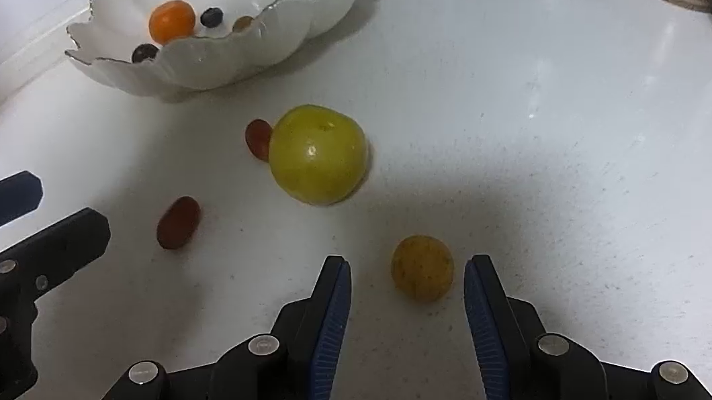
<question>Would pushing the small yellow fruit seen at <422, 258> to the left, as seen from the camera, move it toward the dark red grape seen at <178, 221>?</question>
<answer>Yes</answer>
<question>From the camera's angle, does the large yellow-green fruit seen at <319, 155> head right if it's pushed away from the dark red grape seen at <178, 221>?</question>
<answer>Yes</answer>
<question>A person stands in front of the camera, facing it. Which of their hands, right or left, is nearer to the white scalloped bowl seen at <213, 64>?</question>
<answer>Right</answer>
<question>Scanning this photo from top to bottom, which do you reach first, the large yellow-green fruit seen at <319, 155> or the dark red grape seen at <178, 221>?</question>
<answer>The large yellow-green fruit</answer>
